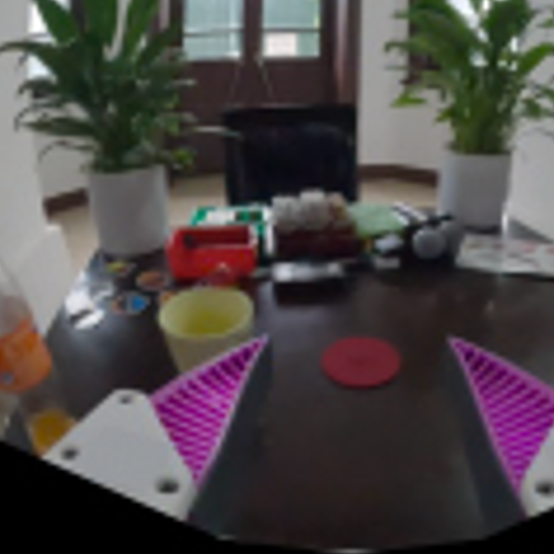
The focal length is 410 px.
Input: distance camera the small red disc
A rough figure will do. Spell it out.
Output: four hundred fifty-nine millimetres
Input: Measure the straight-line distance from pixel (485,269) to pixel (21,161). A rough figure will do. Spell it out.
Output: one thousand five hundred seventy-six millimetres
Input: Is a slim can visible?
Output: no
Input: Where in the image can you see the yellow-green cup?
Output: (204,326)
